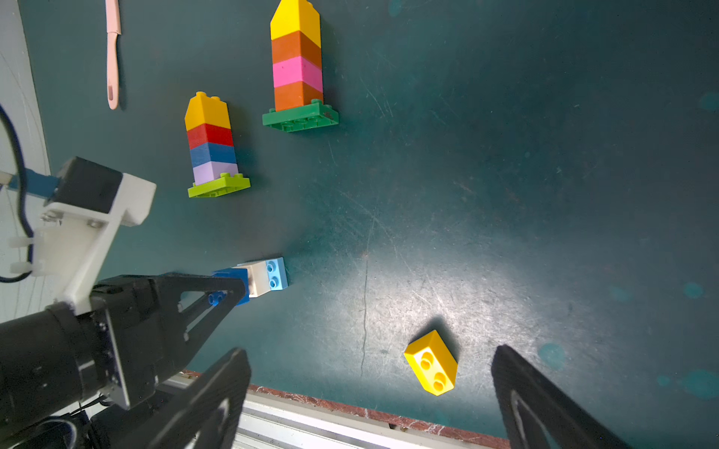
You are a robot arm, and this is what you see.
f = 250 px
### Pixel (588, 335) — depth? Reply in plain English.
Pixel (588, 335) has a depth from the camera of 17.4 cm.

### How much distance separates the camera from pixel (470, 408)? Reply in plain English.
The z-distance from the camera to pixel (470, 408) is 21.1 cm.

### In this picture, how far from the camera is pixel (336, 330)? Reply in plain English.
The depth of pixel (336, 330) is 26.0 cm.

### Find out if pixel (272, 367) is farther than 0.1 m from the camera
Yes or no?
Yes

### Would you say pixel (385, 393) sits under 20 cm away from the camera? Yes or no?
No

